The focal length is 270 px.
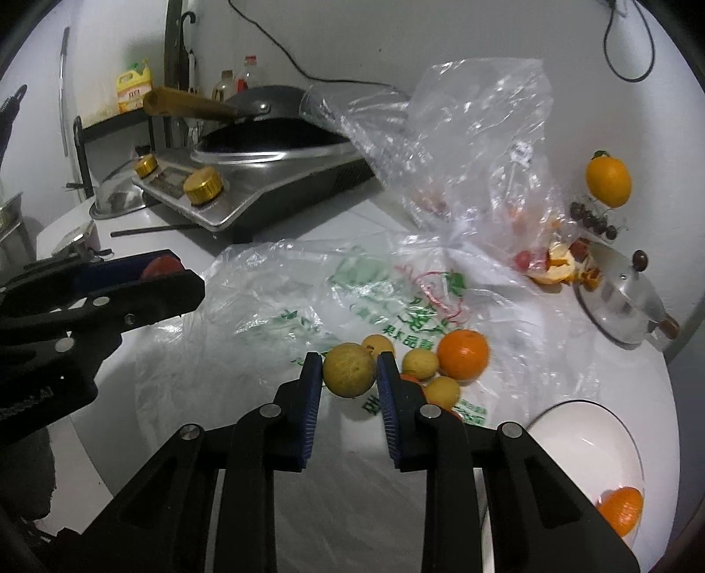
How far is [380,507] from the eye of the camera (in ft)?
0.386

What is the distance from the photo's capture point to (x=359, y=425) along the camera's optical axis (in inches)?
6.27

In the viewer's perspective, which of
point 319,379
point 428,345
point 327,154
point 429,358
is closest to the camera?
point 319,379

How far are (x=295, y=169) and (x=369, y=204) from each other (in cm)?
16.2

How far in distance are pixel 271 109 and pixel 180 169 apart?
180 millimetres

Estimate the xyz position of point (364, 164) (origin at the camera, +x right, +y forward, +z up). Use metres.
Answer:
(0.025, 0.387, 0.190)

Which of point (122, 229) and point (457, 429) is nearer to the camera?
point (457, 429)

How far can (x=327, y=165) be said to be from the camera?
302 mm

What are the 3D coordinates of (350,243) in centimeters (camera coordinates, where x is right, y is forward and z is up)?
(0.3, 26.1, 4.3)

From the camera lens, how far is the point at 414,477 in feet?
0.435

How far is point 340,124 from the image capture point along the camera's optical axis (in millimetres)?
342

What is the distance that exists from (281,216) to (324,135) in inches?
5.80

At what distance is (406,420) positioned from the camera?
7.6 cm

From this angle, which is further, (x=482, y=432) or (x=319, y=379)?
(x=319, y=379)

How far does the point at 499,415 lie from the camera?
0.163m

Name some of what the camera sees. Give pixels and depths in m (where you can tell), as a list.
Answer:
- flat printed plastic bag (309,299): 0.233 m
- metal lidded pot (626,304)
- yellow-green citrus fruit (349,369): 0.108 m
- white bowl (572,423)
- hanging orange (607,180)
- crumpled clear bag (462,145)

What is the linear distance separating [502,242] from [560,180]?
34.5 centimetres

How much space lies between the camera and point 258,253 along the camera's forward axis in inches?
7.93
